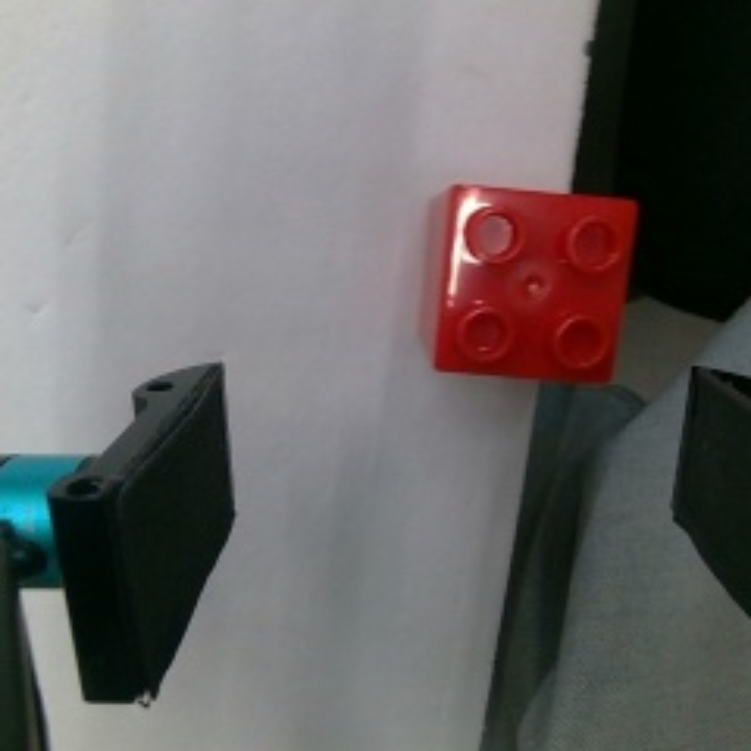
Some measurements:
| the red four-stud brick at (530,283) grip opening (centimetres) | 3.1 |
